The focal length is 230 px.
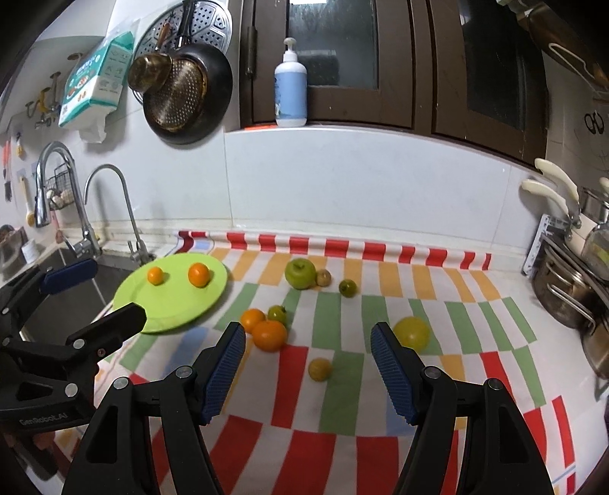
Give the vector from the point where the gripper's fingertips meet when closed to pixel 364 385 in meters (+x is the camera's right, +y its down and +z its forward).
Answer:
(0.062, 0.101, 0.102)

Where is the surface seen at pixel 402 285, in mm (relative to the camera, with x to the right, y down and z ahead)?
(165, 41, 387)

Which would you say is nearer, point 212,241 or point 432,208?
point 432,208

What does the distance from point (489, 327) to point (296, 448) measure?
1.086ft

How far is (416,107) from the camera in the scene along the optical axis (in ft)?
1.185

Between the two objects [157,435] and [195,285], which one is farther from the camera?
[195,285]

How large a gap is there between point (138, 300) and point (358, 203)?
17.33 inches

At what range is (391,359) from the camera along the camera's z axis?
0.287ft

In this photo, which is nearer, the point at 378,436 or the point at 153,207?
the point at 378,436

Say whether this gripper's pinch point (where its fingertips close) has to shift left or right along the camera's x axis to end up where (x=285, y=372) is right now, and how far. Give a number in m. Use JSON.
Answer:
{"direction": "left", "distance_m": 0.027}

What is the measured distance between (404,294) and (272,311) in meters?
0.218

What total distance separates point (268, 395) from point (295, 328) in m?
0.106

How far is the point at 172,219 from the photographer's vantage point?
20.14 inches

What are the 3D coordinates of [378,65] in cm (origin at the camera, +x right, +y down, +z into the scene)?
(14.1, -39.4, 33.1)

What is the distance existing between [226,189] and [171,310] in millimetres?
266

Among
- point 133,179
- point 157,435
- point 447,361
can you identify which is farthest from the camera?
point 133,179

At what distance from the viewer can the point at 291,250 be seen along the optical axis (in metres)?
0.475

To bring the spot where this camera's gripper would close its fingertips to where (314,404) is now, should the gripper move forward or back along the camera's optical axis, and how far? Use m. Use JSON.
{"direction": "forward", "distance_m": 0.083}

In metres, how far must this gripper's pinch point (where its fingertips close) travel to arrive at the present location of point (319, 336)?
0.178

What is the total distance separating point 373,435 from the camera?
177 mm

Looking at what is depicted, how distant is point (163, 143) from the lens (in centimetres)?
40.6

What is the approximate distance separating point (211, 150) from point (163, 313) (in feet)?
1.062

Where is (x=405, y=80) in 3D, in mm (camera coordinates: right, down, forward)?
(195, -364, 334)

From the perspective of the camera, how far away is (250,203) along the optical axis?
461 mm

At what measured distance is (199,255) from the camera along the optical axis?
0.435 metres

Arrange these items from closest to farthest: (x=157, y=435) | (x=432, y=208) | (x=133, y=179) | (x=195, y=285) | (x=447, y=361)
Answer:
(x=157, y=435)
(x=447, y=361)
(x=195, y=285)
(x=432, y=208)
(x=133, y=179)

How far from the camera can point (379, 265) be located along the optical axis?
1.444 ft
